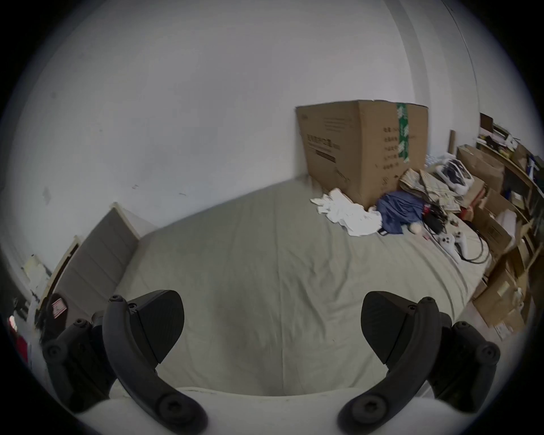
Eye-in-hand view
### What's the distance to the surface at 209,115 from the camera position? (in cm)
82.3

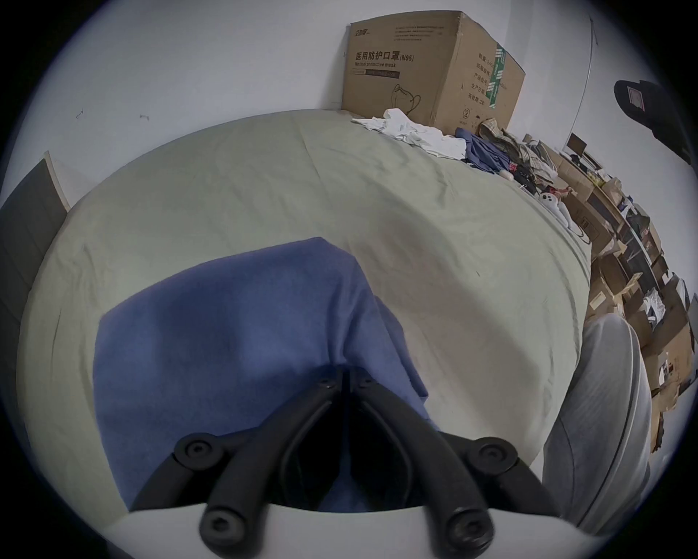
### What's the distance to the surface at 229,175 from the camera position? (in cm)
27.9

